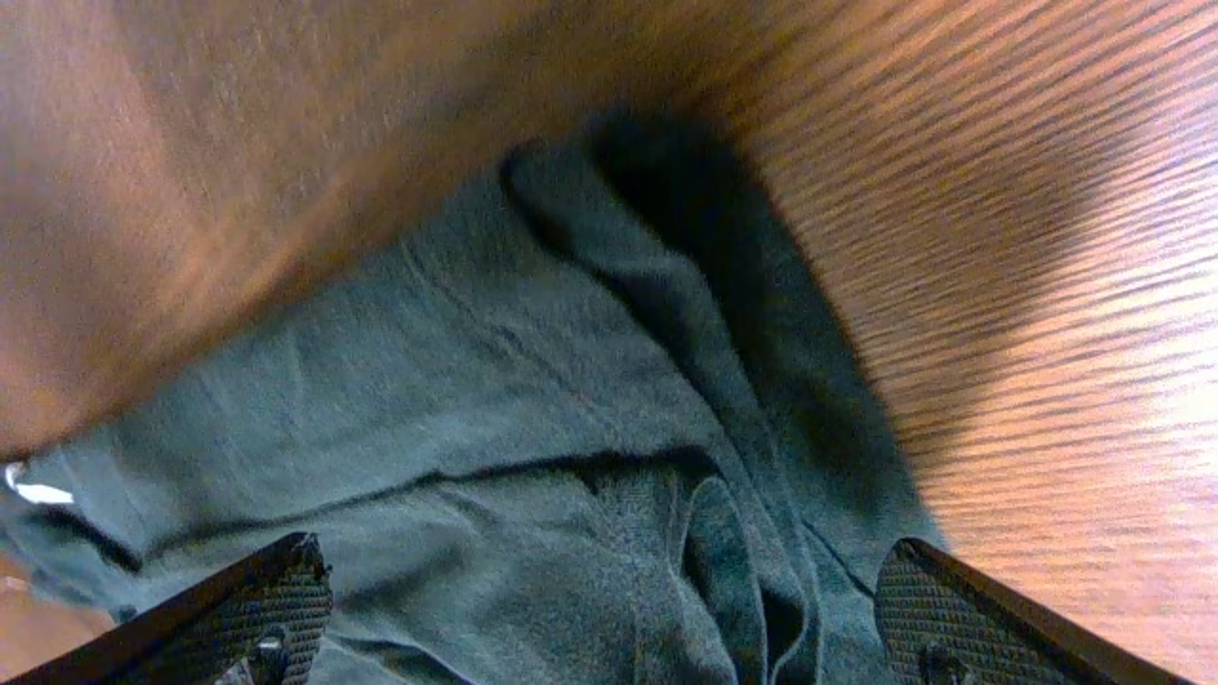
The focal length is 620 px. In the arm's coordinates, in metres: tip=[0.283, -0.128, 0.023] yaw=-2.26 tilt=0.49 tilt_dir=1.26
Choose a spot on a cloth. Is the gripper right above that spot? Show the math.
Cloth: at (556, 417)
Going straight down, the gripper lands at: (684, 427)
Offset right in the image ≈ -0.029 m
Offset up in the image ≈ -0.009 m
Image right, in the arm's axes = (cos(yaw), sin(yaw)) = (cos(-2.26), sin(-2.26)) = (-0.636, -0.772)
Image up, in the arm's axes = (-sin(yaw), cos(yaw)) = (0.772, -0.636)
Move = offset right × image right + offset up × image up = -0.029 × (-0.636, -0.772) + (-0.009) × (0.772, -0.636) = (0.011, 0.028) m
Target = tip + move = (0.283, -0.128) + (0.011, 0.028) = (0.294, -0.100) m
Distance to move = √(0.011² + 0.028²) = 0.030 m
Lined up (within 0.02 m)? 0.030 ≥ 0.02, so no
